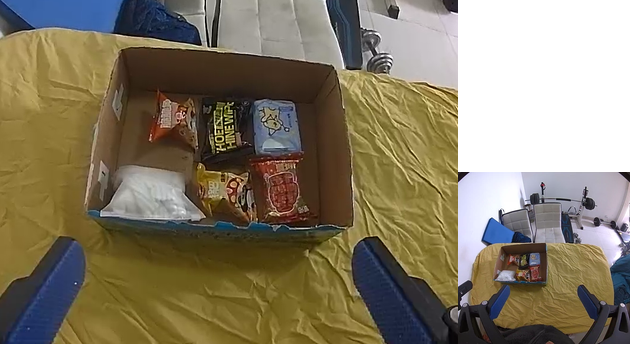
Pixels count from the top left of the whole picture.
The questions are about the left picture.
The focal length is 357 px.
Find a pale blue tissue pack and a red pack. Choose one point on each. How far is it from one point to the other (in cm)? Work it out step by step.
Pale blue tissue pack: at (276, 127), depth ≈ 52.8 cm
Red pack: at (282, 189), depth ≈ 49.2 cm
Gap in the image plane ≈ 8.8 cm
Depth gap = 52.8 - 49.2 = 3.6 cm
Straight-line distance = √(gap in the image plane² + depth gap²) = √(8.8² + 3.6²) = 9.5 cm
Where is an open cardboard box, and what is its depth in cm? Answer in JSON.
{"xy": [338, 144], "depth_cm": 47.6}
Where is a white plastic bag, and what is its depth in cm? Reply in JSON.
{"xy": [150, 197], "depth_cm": 41.1}
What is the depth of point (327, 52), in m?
1.083
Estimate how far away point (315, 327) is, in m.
0.429
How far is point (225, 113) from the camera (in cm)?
55.1
